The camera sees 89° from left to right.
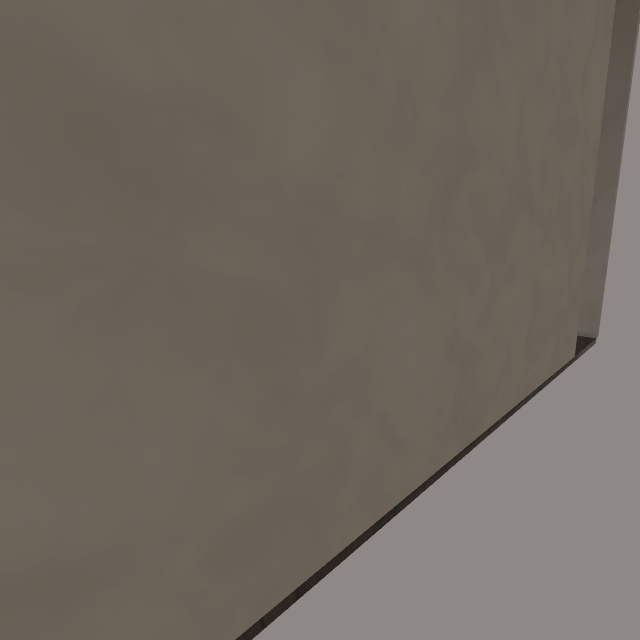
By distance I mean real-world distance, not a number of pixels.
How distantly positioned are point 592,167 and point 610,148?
784 mm

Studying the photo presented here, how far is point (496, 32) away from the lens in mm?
1334

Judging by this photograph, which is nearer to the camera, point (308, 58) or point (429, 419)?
point (308, 58)

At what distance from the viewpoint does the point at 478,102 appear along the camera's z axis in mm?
1325

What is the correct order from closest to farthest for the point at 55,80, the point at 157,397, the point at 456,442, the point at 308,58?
the point at 55,80
the point at 157,397
the point at 308,58
the point at 456,442

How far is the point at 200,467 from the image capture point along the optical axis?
0.80 meters

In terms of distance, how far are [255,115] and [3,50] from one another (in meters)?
0.43

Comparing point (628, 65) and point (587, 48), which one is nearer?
point (587, 48)

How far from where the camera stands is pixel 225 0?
2.259 ft

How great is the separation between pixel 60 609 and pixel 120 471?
0.941 feet

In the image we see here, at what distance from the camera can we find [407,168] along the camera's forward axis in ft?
3.66

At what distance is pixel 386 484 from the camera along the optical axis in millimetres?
1303

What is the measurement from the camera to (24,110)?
52.7 cm

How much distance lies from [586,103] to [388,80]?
1.95 metres

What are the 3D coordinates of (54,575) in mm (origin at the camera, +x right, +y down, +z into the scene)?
(-529, 509, 644)

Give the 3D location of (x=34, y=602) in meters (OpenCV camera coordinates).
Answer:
(-0.557, 0.551, 0.630)

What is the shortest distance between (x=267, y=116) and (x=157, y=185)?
323 millimetres

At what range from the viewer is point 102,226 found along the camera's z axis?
2.010ft

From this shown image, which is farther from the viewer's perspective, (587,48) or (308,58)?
(587,48)

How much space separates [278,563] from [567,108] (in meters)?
2.71

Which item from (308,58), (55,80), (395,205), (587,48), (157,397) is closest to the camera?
(55,80)

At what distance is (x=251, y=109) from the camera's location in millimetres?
755

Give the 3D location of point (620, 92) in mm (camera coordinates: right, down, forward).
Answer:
(2473, -1872, 2658)
